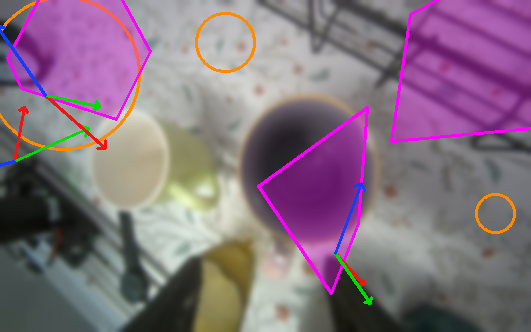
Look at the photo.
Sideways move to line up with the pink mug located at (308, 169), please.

Looks like 55 mm to the right.

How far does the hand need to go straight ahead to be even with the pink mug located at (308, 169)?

Approximately 128 mm.

